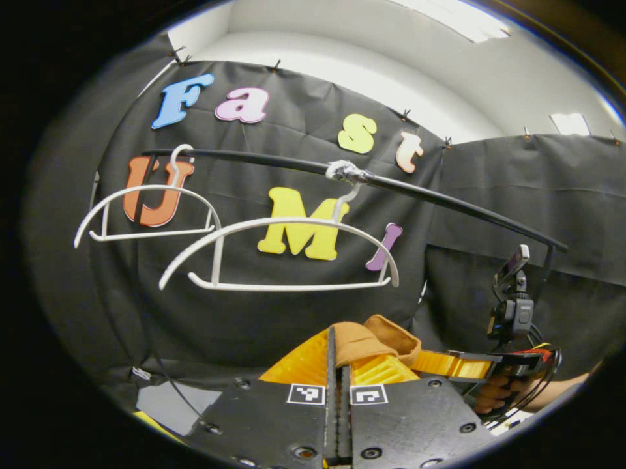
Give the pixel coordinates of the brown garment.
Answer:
(375, 339)

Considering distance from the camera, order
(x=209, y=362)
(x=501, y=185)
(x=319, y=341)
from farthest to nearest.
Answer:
(x=209, y=362) → (x=501, y=185) → (x=319, y=341)

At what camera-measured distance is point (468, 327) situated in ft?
1.942

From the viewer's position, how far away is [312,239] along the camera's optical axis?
810 millimetres

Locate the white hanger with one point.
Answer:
(280, 251)

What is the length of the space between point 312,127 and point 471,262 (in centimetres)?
89.5

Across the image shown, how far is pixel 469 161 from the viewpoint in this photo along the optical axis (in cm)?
70.5

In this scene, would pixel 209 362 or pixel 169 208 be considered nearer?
pixel 169 208

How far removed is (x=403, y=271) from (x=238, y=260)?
73.9cm

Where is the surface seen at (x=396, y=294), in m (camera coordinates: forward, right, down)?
(0.938, 0.411, 0.345)

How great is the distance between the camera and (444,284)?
75.7 cm

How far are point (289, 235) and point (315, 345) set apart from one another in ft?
2.204

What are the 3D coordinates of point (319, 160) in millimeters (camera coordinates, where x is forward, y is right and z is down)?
(764, 20, -326)

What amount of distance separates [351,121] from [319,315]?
38.26 inches

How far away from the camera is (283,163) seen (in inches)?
10.03

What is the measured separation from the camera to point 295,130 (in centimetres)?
72.8

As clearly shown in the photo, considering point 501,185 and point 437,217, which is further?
point 437,217

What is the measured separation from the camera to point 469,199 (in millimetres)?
692

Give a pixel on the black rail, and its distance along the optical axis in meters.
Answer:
(447,202), 0.212 meters

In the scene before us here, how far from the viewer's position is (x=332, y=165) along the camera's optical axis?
0.227 meters
